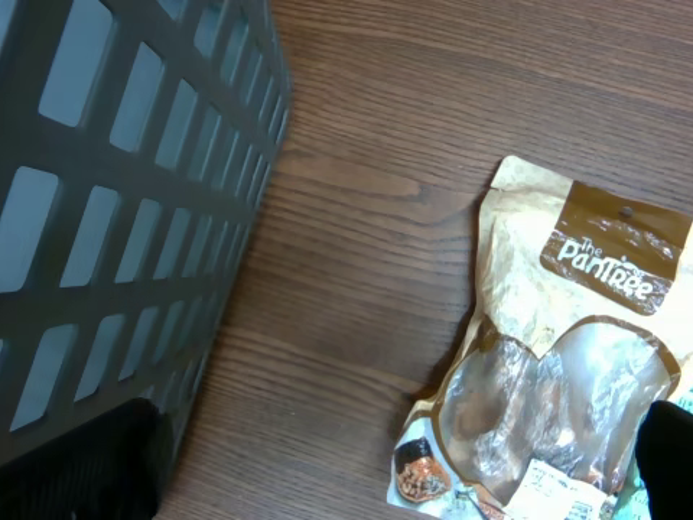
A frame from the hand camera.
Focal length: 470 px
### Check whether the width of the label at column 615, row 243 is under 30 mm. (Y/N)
N

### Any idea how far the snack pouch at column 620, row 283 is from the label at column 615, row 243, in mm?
Approx. 23 mm

